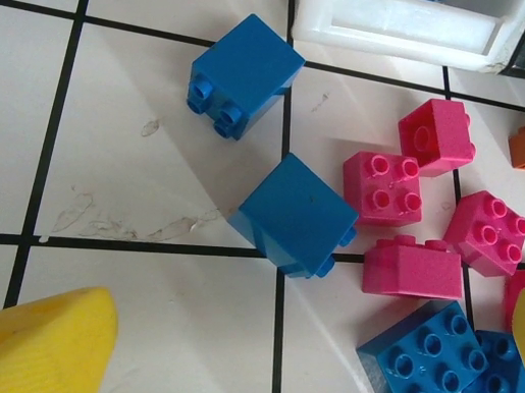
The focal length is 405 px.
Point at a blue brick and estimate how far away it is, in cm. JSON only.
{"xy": [297, 214], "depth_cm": 15.6}
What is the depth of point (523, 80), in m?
0.269
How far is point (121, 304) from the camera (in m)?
0.154
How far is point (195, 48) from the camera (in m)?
0.196
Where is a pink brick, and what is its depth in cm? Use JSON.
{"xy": [412, 267], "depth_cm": 16.5}
